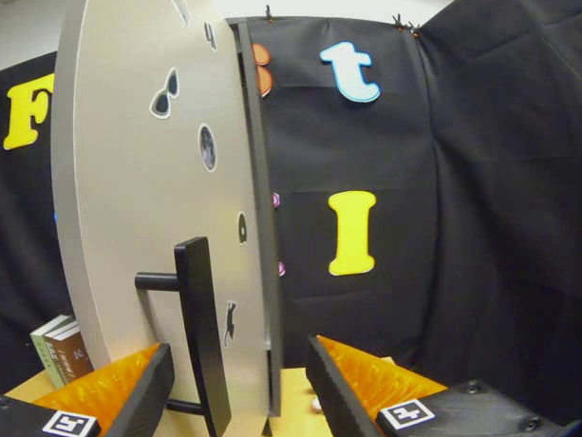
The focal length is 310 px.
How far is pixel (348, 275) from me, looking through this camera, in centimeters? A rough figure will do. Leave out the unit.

101

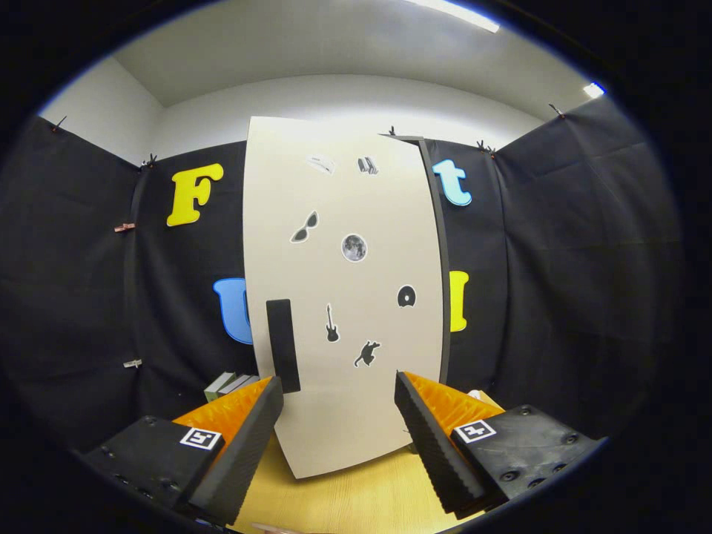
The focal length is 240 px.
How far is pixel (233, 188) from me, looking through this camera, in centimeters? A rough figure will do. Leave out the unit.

83

